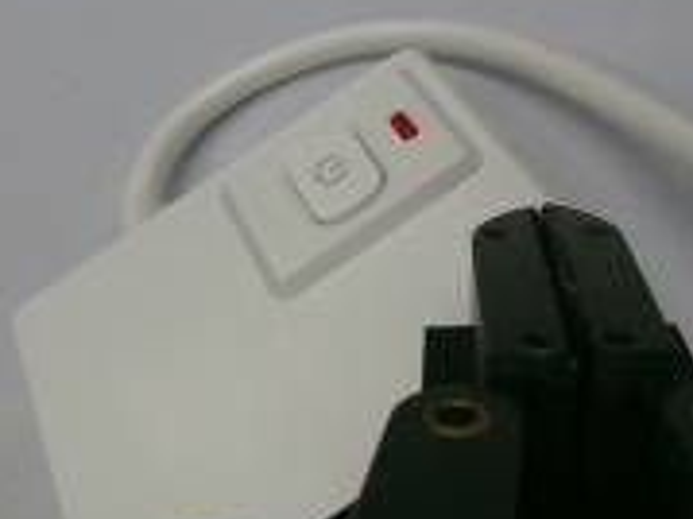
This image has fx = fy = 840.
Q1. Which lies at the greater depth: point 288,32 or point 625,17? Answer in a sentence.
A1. I'd go with point 288,32.

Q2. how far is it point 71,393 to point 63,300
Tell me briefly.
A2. Straight line: 18 millimeters.

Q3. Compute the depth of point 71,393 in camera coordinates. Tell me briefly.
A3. Around 140 millimeters.

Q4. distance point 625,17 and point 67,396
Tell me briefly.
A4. Around 125 millimeters.

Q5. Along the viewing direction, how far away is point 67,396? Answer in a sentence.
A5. I'd say 139 millimeters.

